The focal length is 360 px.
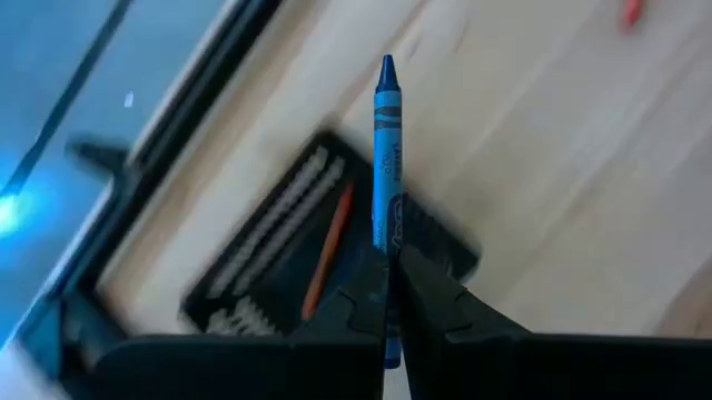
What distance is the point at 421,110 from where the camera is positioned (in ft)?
0.80

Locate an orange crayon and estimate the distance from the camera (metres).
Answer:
(329,247), 0.248 metres

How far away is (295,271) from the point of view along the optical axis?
261mm

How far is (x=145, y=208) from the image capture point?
0.998ft

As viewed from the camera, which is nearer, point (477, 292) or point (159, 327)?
point (477, 292)

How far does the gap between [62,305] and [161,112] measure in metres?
0.18

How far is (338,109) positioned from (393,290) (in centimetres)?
19.3

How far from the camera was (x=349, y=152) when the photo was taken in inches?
8.18

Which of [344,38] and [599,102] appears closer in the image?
[599,102]

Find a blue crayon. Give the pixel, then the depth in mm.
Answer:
(384,145), 98 mm

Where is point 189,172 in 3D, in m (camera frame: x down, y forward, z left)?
(-0.025, 0.294, 0.138)

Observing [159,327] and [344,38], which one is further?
[159,327]

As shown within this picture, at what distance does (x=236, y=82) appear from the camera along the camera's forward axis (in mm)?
285

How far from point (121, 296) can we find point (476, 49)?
34.3 centimetres

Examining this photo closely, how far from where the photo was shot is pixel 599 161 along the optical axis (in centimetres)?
21.3

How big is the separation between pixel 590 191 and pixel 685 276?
6.7 centimetres

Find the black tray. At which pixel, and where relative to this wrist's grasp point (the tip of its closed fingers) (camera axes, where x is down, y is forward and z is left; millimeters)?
[268,239], offset (5, 133, 70)

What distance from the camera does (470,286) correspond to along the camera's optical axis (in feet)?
0.76

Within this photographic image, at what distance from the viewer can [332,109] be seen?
26.2cm

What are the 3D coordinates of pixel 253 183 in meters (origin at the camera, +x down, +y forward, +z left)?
(-0.015, 0.277, 0.081)
